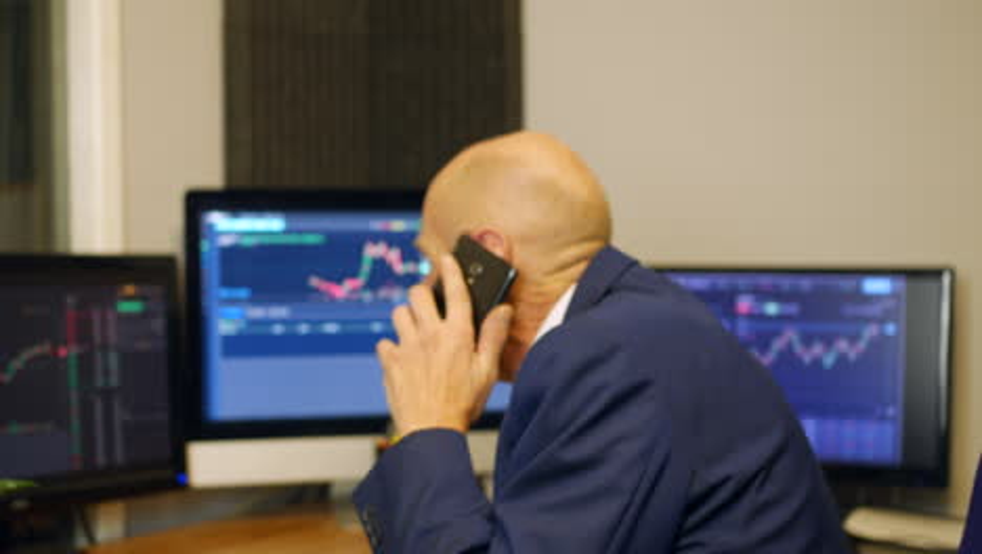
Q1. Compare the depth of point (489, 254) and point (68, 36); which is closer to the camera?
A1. Point (489, 254).

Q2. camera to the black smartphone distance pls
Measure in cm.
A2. 184 cm.

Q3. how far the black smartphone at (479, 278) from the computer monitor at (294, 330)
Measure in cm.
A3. 72 cm.

